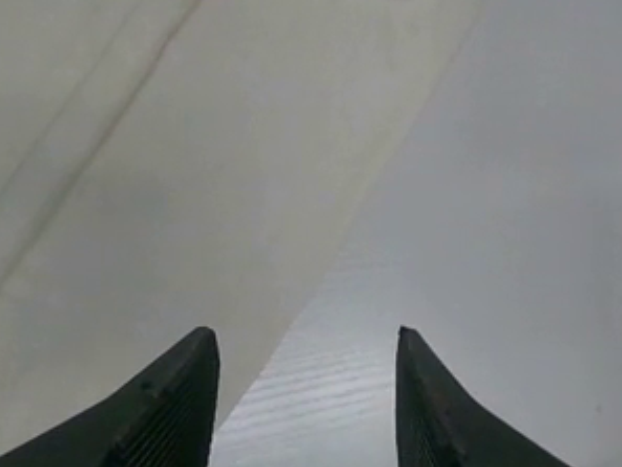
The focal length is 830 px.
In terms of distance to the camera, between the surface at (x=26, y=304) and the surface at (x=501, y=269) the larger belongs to the surface at (x=501, y=269).
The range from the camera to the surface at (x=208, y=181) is 0.325 metres.
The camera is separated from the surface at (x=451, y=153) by 0.386 metres.
